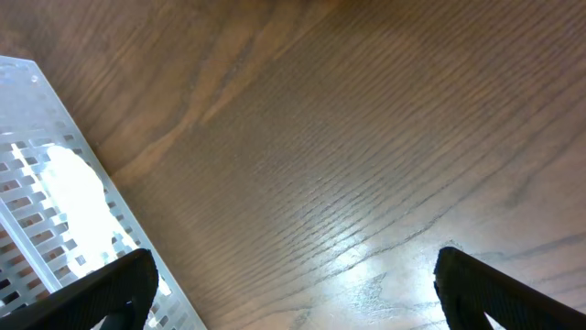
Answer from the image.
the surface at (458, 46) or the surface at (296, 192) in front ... The surface at (458, 46).
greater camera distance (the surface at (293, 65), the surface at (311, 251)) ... The surface at (311, 251).
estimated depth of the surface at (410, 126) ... 20.2 cm.
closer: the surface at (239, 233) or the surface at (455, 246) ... The surface at (455, 246).
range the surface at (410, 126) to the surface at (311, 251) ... 12.4 cm.
